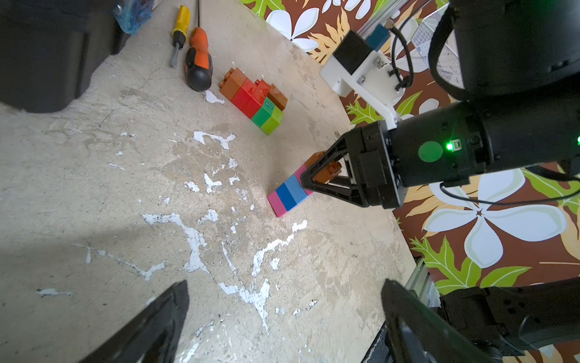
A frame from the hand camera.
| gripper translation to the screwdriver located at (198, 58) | 111 mm to the left, 98 mm up and 225 mm forward |
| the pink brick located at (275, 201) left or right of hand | Left |
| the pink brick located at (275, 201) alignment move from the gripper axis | 17 mm to the left and 60 mm down |
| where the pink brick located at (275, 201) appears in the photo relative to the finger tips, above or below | Above |
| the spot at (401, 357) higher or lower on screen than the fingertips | Lower |
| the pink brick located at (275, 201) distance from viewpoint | 272 mm |
